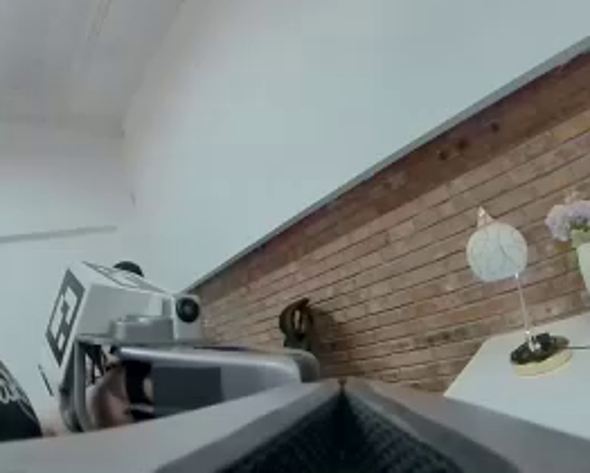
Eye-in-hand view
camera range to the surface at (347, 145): 117 cm
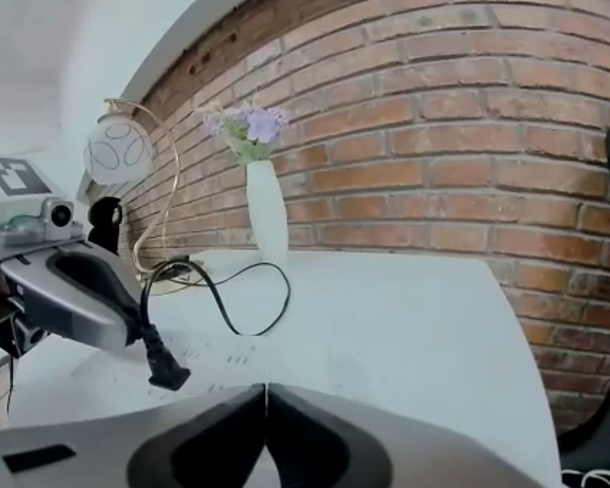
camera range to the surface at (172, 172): 77 cm
